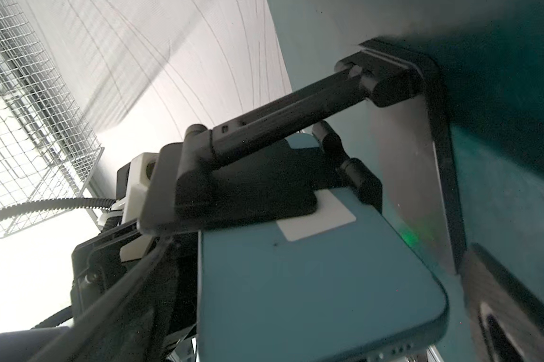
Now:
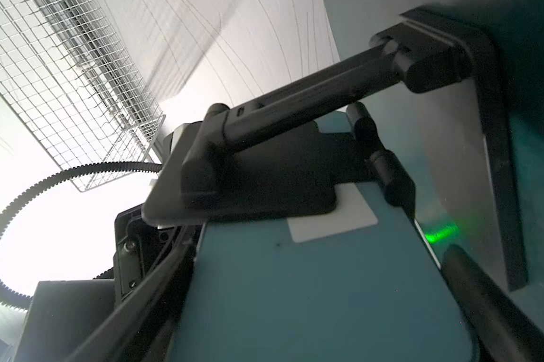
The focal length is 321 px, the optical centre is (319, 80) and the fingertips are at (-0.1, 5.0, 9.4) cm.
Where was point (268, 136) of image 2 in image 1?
[253, 150]
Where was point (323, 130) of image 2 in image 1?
[293, 146]
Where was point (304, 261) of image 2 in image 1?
[297, 257]
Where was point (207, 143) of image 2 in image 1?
[197, 158]
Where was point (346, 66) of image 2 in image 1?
[317, 88]
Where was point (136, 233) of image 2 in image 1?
[99, 263]
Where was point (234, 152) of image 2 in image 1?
[222, 166]
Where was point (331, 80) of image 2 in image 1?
[306, 99]
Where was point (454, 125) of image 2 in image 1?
[406, 134]
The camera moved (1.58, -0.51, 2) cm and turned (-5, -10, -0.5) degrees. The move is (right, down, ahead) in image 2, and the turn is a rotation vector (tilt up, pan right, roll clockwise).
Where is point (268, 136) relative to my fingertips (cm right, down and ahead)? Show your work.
Match in image 1: (253, 150)
Lens distortion: small
With the camera's turn undone = (253, 150) rotated by (5, 10, 0.5) degrees = (310, 120)
Parallax in x = 310 − 268 = 42 px
Pixels from centre = 310 − 319 = -9 px
Depth = (focal length × move right − pixels from centre × move ahead) / parallax = (321 × 1.58 − (-9) × 2) / 42 = (507.18 − (-18)) / 42 = 525.18 / 42 = 12.5 cm
Right of the camera = (x − centre x) × depth / focal length = (268 − 319) × 12.5 / 321 = -2.0 cm
Down from the camera = (y − centre y) × depth / focal length = (136 − 80) × 12.5 / 321 = 2.2 cm
Offset = (right, down, depth) − fingertips = (-2.0, 2.2, 12.5) − (-0.1, 5.0, 9.4) = (-1.9, -2.8, 3.1) cm
Between the fingers? no
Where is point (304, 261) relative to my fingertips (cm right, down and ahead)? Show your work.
Match in image 1: (297, 257)
Lens distortion: small
With the camera's turn undone = (297, 257) rotated by (5, 10, 0.5) degrees = (352, 223)
Parallax in x = 352 − 304 = 48 px
Pixels from centre = 352 − 319 = 33 px
Depth = (focal length × move right − pixels from centre × move ahead) / parallax = (321 × 1.58 − 33 × 2) / 48 = (507.18 − 66) / 48 = 441.18 / 48 = 9.2 cm
Right of the camera ≈ -0.4 cm
Down from the camera ≈ 4.9 cm
Offset = (right, down, depth) − fingertips = (-0.4, 4.9, 9.2) − (-0.1, 5.0, 9.4) = (-0.3, -0.1, -0.2) cm
Between the fingers? yes
